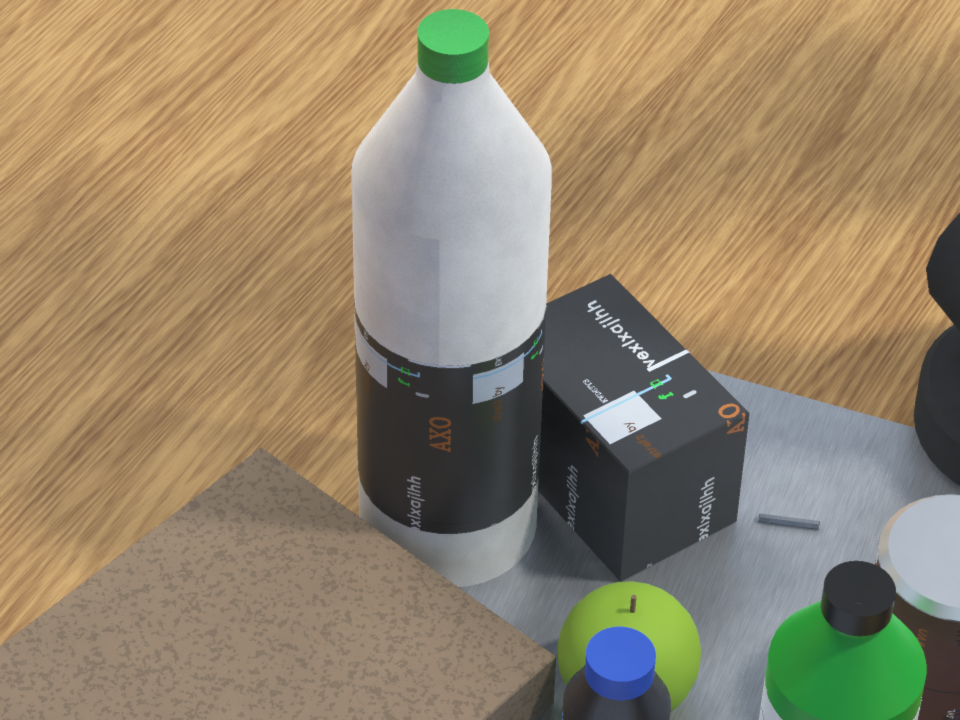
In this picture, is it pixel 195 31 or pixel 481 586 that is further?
pixel 195 31

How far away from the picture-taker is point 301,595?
1352mm

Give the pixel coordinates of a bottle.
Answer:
(451, 311)

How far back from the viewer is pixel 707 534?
4.682 feet

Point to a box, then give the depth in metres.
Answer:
(633, 431), 1.368 metres

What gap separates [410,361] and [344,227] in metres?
0.30

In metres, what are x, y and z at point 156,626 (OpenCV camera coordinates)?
(-0.150, 0.123, 1.338)

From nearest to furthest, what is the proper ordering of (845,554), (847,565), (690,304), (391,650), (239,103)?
1. (847,565)
2. (391,650)
3. (845,554)
4. (690,304)
5. (239,103)

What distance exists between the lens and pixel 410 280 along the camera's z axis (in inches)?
49.60

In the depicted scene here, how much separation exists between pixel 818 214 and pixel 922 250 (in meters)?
0.06

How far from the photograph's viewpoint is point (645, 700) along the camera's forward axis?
124.3 cm

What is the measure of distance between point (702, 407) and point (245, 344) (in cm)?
26.9

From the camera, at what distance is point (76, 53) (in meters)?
1.68

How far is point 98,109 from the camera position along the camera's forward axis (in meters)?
1.65

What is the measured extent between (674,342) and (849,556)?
0.14m

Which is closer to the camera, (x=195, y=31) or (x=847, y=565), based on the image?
(x=847, y=565)

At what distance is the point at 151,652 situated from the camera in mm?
1328

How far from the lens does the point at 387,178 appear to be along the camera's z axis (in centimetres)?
124.1

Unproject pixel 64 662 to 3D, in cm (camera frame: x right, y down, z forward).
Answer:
(-19.0, 13.8, 132.3)
